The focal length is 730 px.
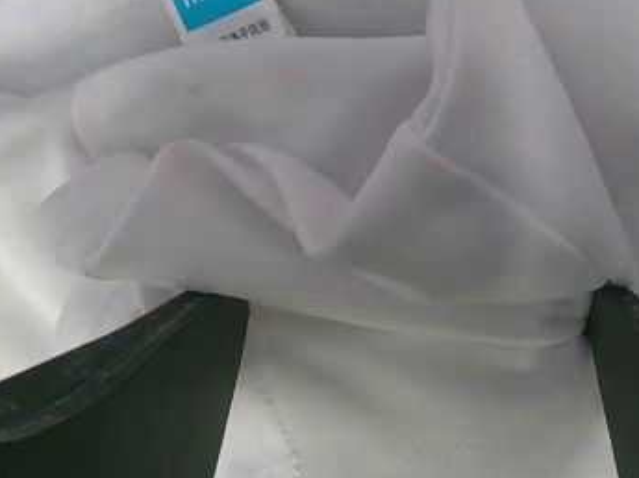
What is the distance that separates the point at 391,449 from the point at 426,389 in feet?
0.05

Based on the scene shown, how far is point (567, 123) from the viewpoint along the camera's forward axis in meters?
0.12

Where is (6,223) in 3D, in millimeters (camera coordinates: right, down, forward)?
(-64, -3, 160)

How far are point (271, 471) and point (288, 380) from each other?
2.0 cm

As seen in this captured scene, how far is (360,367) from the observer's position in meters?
0.15

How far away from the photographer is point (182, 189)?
139 mm

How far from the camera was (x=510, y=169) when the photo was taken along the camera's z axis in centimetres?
12.5

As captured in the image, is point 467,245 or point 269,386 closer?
point 467,245

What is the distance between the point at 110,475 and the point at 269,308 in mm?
61

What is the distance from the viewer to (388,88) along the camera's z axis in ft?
0.44

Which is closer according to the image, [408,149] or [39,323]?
[408,149]

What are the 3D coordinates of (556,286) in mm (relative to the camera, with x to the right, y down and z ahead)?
(43, 9, 129)

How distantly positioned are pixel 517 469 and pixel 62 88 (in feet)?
0.39

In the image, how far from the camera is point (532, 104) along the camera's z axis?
0.12 m

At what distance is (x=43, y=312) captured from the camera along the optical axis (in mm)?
165

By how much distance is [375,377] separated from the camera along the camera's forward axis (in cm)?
14.7

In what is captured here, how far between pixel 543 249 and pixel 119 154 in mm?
83

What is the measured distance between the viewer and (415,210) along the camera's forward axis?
0.13 meters

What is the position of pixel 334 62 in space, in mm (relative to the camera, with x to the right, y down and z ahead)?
(3, -33, 135)

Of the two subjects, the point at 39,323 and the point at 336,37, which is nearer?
the point at 336,37

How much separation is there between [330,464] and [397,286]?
0.145 feet
